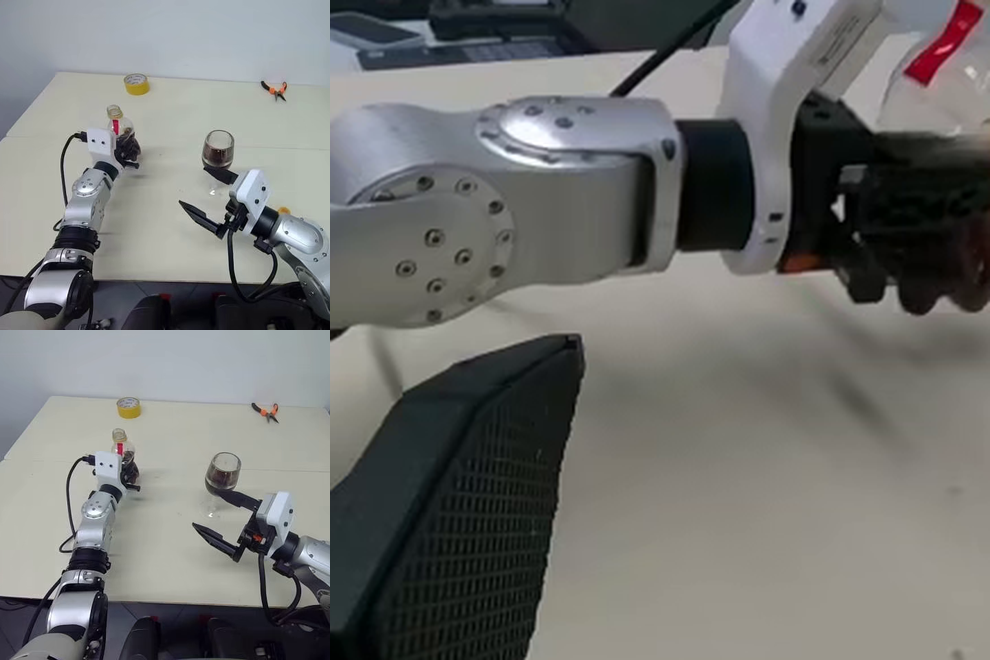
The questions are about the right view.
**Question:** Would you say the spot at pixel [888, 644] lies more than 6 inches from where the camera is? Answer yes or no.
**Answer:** yes

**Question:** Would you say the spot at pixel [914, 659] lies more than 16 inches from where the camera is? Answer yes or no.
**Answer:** no

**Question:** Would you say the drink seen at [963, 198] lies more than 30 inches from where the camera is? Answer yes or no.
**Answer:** no

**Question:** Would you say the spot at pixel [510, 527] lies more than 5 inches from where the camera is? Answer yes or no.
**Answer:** no

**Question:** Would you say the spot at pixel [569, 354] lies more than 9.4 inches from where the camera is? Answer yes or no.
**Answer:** no

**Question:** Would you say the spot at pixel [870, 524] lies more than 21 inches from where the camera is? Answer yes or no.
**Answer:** no

